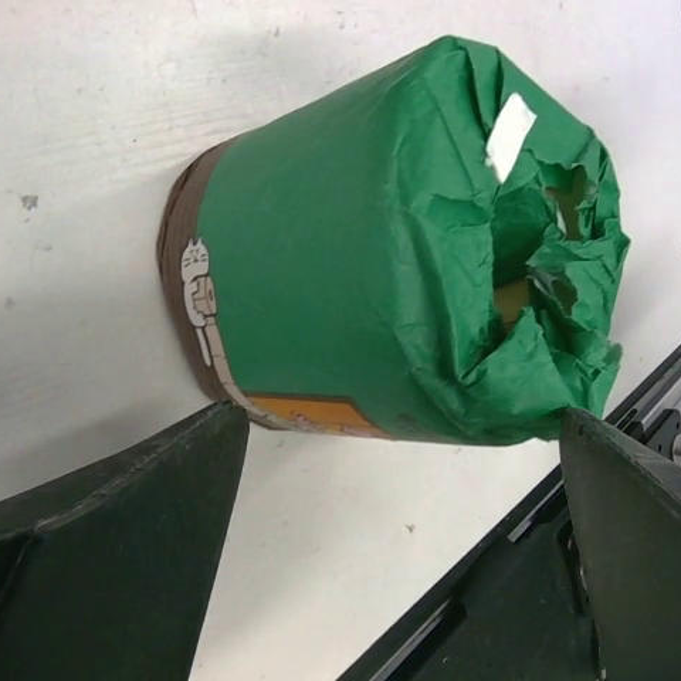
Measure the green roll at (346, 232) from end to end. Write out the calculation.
Physical size ≈ 15.2 cm
Opposite edges: (163, 221), (625, 251)
Size in pixels = √((625 − 163)² + (251 − 221)²) = 463 px
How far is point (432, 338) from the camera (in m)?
0.142
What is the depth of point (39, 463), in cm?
18.7
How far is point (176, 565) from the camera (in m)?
0.110
